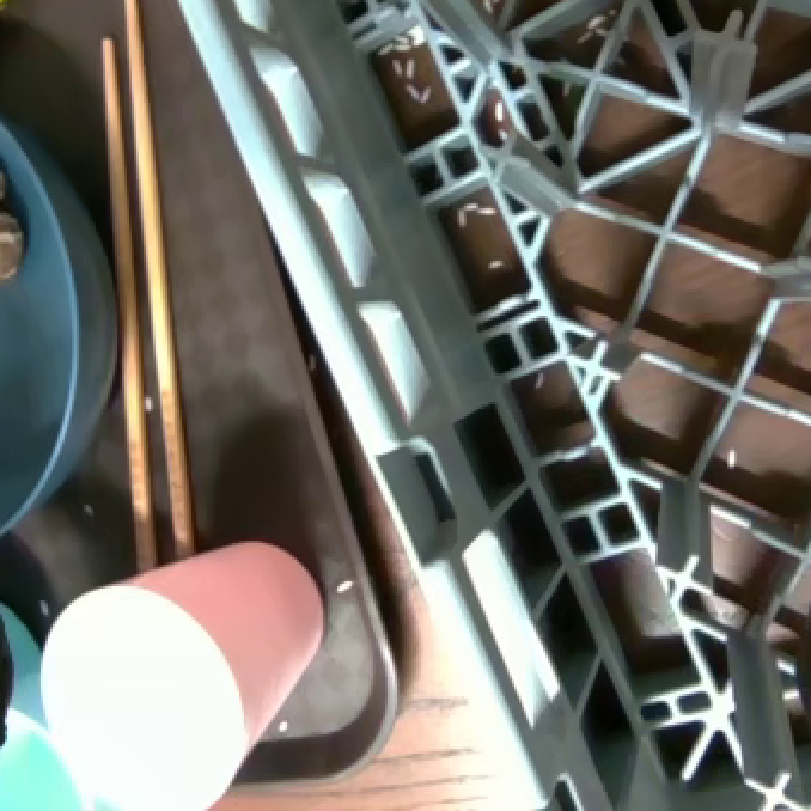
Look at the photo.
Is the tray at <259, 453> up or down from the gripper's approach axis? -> Down.
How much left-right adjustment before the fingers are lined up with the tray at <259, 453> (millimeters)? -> 60 millimeters left.
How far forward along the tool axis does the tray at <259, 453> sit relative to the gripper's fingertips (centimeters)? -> 20.4 centimeters.
